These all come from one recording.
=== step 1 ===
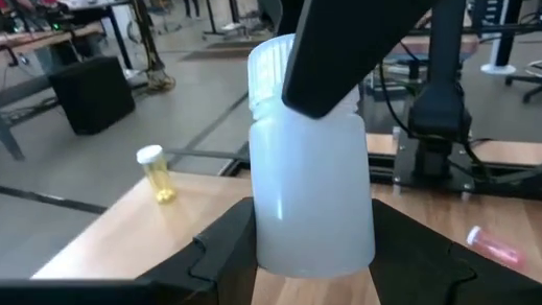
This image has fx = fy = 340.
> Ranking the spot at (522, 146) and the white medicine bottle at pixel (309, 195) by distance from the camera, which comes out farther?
Between the spot at (522, 146) and the white medicine bottle at pixel (309, 195), the greater distance from the camera belongs to the spot at (522, 146).
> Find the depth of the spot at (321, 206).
In camera coordinates, the spot at (321, 206) has a depth of 0.088 m.
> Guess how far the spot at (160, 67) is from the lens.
The distance from the camera to the spot at (160, 67) is 4.324 m.
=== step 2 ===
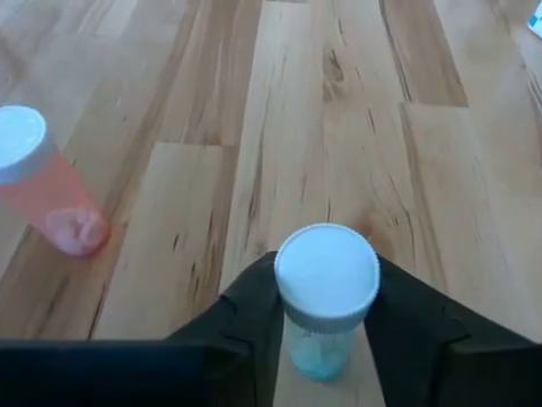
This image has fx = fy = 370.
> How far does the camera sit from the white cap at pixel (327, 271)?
Seen from the camera, the white cap at pixel (327, 271) lies at a depth of 0.085 m.
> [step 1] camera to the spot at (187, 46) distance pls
The camera sees the spot at (187, 46) at a depth of 5.369 m.
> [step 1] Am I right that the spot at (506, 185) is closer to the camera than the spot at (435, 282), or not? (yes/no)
no
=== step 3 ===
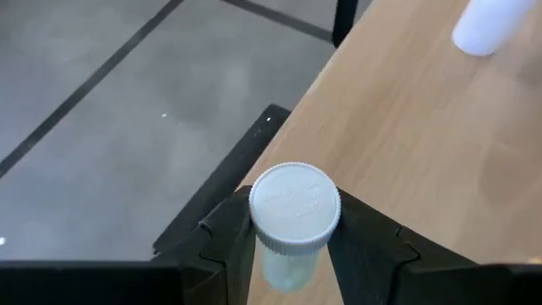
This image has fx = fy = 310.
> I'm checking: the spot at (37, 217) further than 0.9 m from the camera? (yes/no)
yes
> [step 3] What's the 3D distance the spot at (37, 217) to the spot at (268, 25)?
As the crow flies, the spot at (37, 217) to the spot at (268, 25) is 1.356 m.
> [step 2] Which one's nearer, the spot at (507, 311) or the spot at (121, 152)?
Of the spot at (507, 311) and the spot at (121, 152), the camera is closer to the spot at (507, 311).
